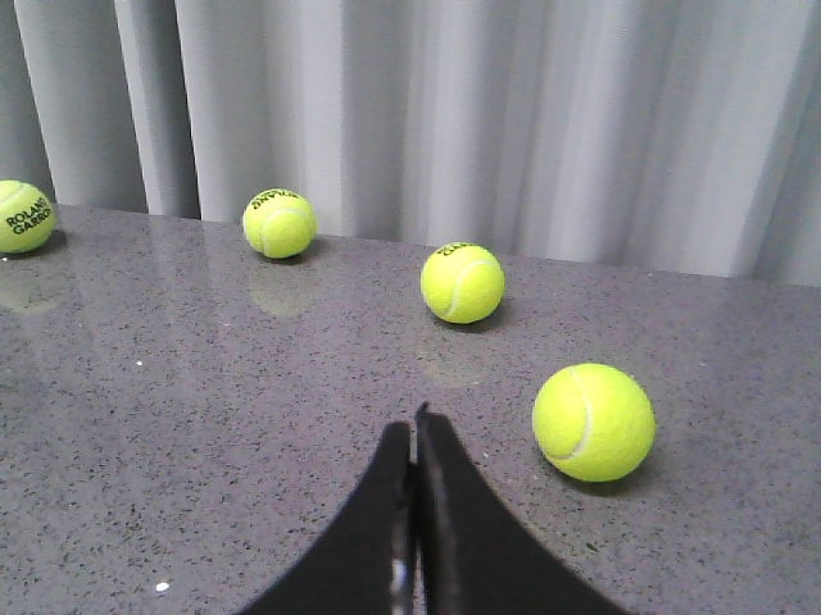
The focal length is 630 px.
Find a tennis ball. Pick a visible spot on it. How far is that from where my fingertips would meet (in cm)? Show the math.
Where the fingertips would meet: pixel (422, 465), depth ≈ 11.7 cm
Tennis ball: pixel (594, 422), depth ≈ 34.3 cm
Forward = object depth - fingertip depth = 34.3 - 11.7 = 22.6 cm
Right of the fingertips ≈ 9.9 cm
Down from the fingertips ≈ 3.8 cm
Distance = sqrt(forward^2 + right^2 + down^2) = sqrt(22.6^2 + 9.9^2 + 3.8^2) = 25.0 cm
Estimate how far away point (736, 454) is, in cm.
39.8
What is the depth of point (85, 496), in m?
0.349
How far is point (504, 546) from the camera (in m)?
0.073
